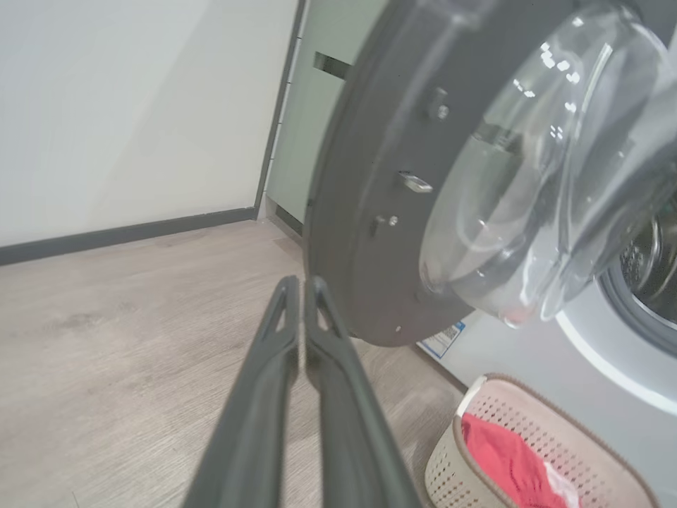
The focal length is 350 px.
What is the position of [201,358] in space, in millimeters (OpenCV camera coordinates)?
(-261, 199, 631)

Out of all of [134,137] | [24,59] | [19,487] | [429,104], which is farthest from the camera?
[134,137]

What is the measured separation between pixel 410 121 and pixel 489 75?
6.0cm

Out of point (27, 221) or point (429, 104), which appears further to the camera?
point (27, 221)

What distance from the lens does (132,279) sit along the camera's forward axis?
0.74m

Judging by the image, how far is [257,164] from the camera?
3.303 feet

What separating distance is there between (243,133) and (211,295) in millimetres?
438

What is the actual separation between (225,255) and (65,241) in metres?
0.37

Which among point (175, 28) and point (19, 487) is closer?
point (19, 487)

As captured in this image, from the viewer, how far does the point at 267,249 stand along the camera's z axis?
39.74 inches

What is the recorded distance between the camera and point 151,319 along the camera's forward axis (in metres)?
0.67

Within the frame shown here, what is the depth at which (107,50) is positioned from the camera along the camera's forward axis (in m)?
0.60

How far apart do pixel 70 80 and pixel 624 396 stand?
1.08 metres

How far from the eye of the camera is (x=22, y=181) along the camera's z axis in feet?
2.00

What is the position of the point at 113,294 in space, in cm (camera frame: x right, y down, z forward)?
(-47.8, 8.5, 69.0)

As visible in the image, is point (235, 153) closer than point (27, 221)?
No

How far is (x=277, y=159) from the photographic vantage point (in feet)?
3.32

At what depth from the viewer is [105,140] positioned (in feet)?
2.23

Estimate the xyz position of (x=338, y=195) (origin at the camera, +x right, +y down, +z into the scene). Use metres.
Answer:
(0.000, -0.037, 0.218)

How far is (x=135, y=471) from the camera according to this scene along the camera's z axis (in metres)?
0.44

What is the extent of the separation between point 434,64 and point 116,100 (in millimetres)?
707

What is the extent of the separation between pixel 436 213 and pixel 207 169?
30.65 inches

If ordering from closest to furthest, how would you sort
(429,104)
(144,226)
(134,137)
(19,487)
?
(429,104)
(19,487)
(134,137)
(144,226)
